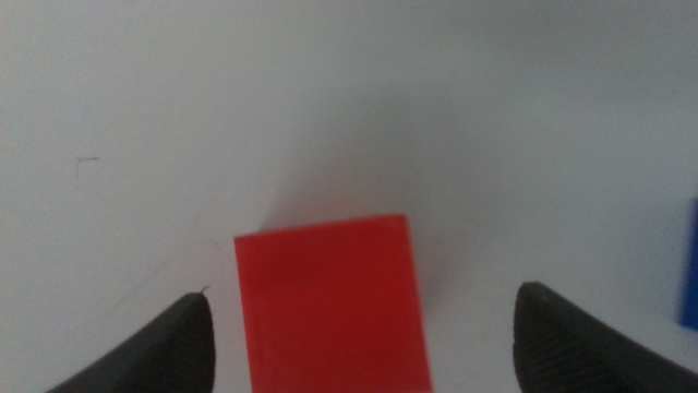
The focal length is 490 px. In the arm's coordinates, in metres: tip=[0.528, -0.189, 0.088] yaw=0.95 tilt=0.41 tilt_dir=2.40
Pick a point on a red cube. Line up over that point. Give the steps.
Red cube: pixel (329, 300)
Spot straight below the gripper: (362, 296)
Offset right in the picture: about -0.009 m
Offset up in the picture: about -0.001 m
Picture right, in the arm's axes = (cos(yaw), sin(yaw)) = (cos(0.95), sin(0.95)) = (0.582, 0.813)
Picture up, in the arm's axes = (-sin(yaw), cos(yaw)) = (-0.813, 0.582)
Move = offset right * picture right + offset up * picture up = -0.009 * (0.582, 0.813) + (-0.001) * (-0.813, 0.582) = (-0.004, -0.008) m
New position = tip + move = (0.528, -0.189) + (-0.004, -0.008) = (0.524, -0.197) m
Length of the move = sqrt((-0.004)^2 + (-0.008)^2) = 0.009 m
Lined up to begin with (within 0.02 m)? 0.009 < 0.02, so yes
